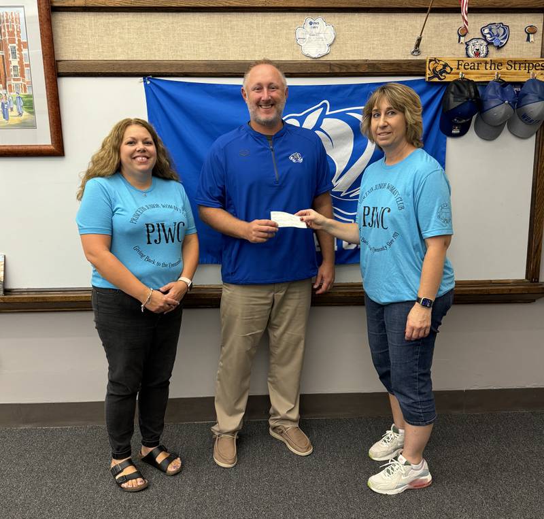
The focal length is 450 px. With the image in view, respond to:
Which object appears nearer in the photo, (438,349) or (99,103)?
(99,103)

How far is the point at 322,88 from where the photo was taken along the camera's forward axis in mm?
2209

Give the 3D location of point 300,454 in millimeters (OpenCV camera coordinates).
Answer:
(140, 965, 2209)

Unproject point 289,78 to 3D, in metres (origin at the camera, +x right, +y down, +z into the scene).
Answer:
(0.09, -0.90, 2.22)

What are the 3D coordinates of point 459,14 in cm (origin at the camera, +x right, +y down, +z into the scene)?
(93, -121, 221)

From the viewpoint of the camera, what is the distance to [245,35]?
2168 mm

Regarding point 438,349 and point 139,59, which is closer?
point 139,59

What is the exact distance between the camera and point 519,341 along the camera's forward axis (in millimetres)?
2596

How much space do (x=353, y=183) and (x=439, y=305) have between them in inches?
32.0

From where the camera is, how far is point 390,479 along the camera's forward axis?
1940 mm

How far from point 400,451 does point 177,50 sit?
7.29ft

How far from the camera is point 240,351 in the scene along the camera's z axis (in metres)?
2.15

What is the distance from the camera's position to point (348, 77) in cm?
223

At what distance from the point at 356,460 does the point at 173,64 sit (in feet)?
6.95

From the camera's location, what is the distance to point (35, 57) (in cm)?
210

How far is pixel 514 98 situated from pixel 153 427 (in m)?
2.36

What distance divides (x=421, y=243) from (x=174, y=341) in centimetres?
115

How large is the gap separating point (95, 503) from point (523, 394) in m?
2.37

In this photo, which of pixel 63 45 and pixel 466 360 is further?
pixel 466 360

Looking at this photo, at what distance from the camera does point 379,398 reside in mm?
2590

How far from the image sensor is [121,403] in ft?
6.23
